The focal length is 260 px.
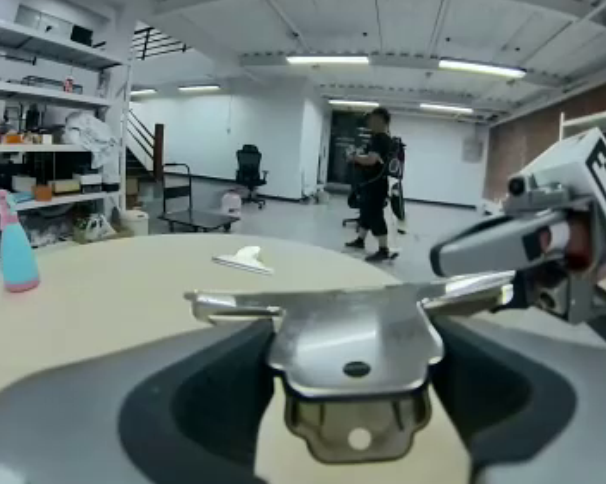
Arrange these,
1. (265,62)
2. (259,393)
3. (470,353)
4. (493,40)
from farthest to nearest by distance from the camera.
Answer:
1. (265,62)
2. (493,40)
3. (259,393)
4. (470,353)

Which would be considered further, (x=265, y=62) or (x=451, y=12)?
(x=265, y=62)

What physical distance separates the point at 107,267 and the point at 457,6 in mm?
3403

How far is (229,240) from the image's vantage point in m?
0.85

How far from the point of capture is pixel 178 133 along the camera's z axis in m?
5.25

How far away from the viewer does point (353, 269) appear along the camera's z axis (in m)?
0.69

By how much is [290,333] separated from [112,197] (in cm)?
314.0

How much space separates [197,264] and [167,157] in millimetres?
5932

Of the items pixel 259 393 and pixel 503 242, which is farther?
pixel 503 242

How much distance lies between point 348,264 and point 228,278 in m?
0.32

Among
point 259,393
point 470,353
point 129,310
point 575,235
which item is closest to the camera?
point 470,353

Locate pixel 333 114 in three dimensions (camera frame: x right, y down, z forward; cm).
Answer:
(57.0, -258.9, 484.0)

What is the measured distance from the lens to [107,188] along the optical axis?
224.0 cm

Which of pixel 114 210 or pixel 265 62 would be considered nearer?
pixel 114 210

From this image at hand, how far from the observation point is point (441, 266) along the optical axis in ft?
0.55

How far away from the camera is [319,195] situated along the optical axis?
212.05 inches

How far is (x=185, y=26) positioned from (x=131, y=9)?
92.7 centimetres

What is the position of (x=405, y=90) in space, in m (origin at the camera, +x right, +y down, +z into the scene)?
(1.901, -2.848, 4.103)

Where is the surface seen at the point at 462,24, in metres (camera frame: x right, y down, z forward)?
(1.815, -2.502, 2.006)

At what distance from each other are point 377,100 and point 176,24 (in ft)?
12.00

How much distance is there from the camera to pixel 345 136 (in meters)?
4.87

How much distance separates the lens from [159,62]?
4363 millimetres

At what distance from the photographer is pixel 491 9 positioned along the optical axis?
5.143 ft
